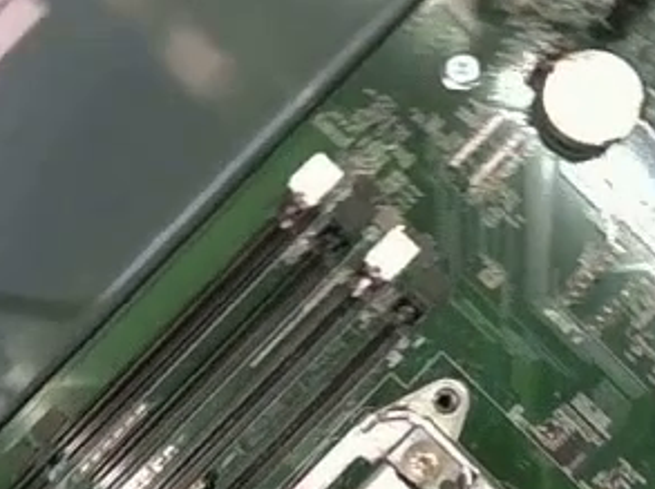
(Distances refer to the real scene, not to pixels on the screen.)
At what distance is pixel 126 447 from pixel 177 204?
0.171 feet

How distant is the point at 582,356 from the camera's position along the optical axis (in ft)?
0.607

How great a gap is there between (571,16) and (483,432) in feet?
0.297

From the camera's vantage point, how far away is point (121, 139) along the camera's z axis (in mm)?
130

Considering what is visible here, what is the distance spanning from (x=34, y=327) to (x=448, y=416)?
0.084 m

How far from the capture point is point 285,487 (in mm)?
181

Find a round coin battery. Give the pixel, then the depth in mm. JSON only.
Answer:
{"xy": [593, 92], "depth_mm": 186}

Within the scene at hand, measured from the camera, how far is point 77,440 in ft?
0.602

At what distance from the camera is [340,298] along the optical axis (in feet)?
0.603

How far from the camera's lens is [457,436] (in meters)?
0.182

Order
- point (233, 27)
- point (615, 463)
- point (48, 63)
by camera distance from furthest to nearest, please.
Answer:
point (615, 463) > point (233, 27) > point (48, 63)

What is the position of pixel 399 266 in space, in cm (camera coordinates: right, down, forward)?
(1.4, 0.5, 17.0)

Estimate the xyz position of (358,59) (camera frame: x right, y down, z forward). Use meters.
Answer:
(0.007, -0.039, 0.192)

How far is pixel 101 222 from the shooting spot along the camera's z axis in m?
0.149

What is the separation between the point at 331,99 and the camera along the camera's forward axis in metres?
0.193

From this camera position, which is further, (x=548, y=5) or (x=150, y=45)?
(x=548, y=5)

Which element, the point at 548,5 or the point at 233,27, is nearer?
the point at 233,27

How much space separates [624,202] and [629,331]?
0.091ft
